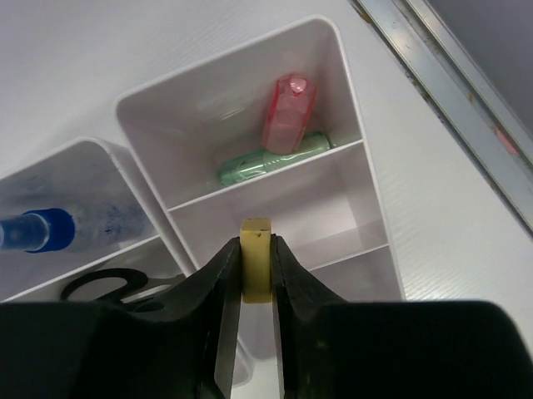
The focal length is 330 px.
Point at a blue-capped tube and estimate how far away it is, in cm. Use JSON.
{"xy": [37, 231], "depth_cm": 15.7}
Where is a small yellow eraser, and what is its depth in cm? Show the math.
Location: (256, 236)
Opposite edges: (255, 219), (257, 303)
Size in pixels = sqrt((257 - 255)^2 + (303 - 219)^2) = 84 px
True size: about 3.6 cm
Distance = focal length * true size / size in pixels = 330 * 3.6 / 84 = 14.1 cm
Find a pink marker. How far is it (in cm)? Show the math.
Location: (288, 112)
Opposite edges: (268, 108), (307, 121)
Size in pixels = sqrt((307 - 268)^2 + (121 - 108)^2) = 41 px
True size: about 2.2 cm
Distance = focal length * true size / size in pixels = 330 * 2.2 / 41 = 17.7 cm
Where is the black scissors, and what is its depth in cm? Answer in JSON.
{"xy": [109, 284], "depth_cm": 21.2}
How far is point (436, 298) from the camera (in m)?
0.25
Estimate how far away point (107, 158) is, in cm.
15.0
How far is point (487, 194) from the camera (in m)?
0.24
